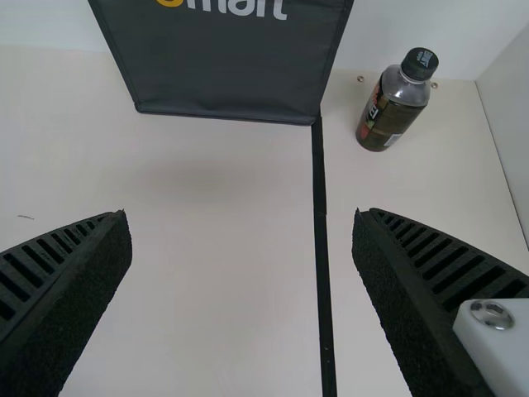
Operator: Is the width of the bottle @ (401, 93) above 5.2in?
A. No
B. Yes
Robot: A
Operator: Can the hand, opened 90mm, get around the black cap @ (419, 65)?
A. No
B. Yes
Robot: B
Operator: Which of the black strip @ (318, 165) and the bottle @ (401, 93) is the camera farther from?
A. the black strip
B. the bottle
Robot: A
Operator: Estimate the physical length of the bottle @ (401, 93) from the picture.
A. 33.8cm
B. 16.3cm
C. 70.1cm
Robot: B
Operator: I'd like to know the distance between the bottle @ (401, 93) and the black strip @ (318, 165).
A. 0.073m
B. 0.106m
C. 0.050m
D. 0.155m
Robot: D
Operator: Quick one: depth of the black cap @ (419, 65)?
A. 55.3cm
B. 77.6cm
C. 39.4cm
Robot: C
